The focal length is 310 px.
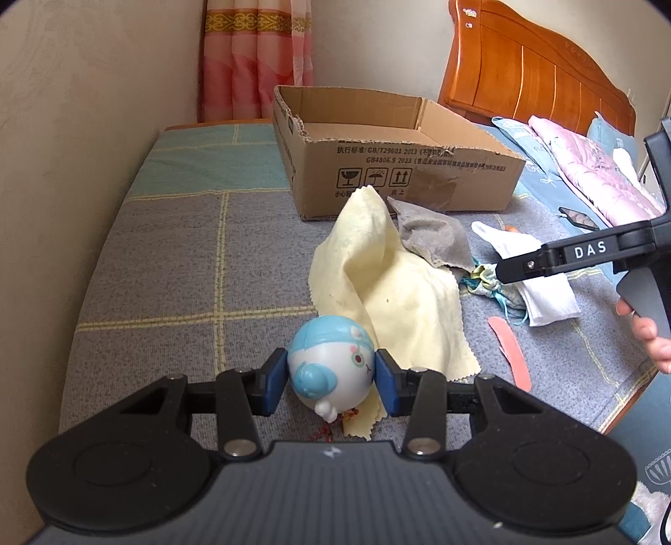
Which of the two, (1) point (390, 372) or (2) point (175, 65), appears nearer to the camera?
(1) point (390, 372)

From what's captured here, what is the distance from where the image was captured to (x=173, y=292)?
0.662 feet

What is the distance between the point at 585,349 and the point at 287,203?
31.5 centimetres

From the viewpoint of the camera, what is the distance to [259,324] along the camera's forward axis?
0.639 ft

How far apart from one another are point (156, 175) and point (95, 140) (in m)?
0.098

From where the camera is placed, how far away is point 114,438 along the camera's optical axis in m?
0.053

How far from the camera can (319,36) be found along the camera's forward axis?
36.69 inches

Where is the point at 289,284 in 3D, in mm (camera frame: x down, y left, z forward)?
(1, 30, 222)

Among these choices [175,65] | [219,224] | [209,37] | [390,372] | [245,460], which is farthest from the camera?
[209,37]

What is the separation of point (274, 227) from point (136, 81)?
0.946 ft

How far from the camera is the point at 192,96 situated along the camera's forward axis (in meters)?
0.613

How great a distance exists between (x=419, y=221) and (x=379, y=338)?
10.2 cm

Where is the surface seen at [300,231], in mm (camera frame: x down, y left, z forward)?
(-43, 27, 261)

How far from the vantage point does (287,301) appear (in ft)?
0.692

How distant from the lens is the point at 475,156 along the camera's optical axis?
0.858 feet

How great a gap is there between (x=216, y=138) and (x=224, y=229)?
0.717ft

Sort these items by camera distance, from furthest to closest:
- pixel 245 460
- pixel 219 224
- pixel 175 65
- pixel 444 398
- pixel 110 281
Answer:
1. pixel 175 65
2. pixel 219 224
3. pixel 110 281
4. pixel 444 398
5. pixel 245 460

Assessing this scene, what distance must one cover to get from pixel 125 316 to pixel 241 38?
778 mm

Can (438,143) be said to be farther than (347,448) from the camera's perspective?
Yes

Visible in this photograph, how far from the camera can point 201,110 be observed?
71.4 cm

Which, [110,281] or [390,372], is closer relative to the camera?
[390,372]

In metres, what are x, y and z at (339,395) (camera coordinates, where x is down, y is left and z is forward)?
(0.046, -0.003, 0.123)

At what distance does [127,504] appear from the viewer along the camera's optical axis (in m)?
0.036
